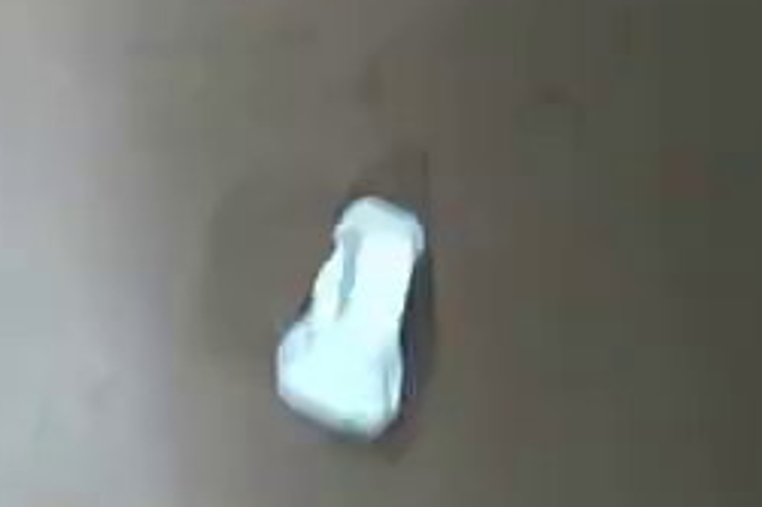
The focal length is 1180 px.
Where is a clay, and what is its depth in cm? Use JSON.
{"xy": [356, 317], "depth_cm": 29.3}
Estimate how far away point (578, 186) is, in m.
0.294
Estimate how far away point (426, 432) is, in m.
0.306
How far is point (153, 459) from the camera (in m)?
0.307
